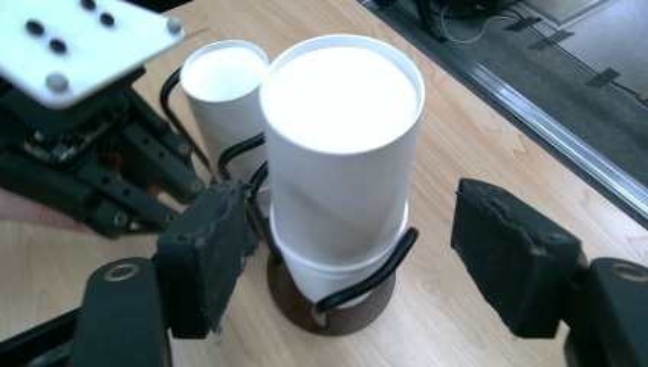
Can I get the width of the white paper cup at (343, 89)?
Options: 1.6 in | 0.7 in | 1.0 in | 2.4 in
2.4 in

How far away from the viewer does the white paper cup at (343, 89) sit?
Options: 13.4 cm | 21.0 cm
13.4 cm

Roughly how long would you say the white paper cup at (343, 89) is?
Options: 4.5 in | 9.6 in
4.5 in

